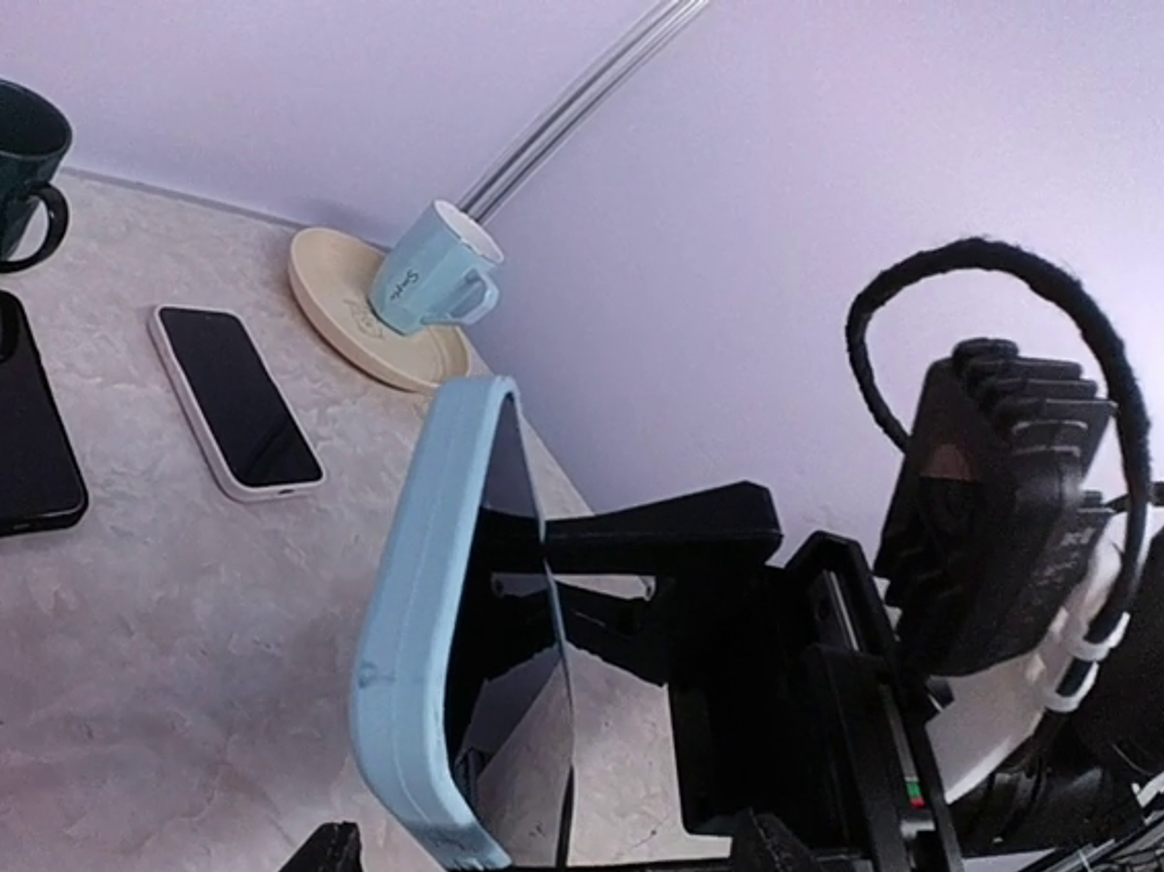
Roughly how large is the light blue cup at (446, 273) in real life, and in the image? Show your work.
Real size ≈ 12.2 cm
Edges: (399, 332), (482, 230)
Apparent size = sqrt((482 - 399)^2 + (332 - 230)^2) = 132 px
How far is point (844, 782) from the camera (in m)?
0.125
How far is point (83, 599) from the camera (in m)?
0.269
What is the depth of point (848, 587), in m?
0.169
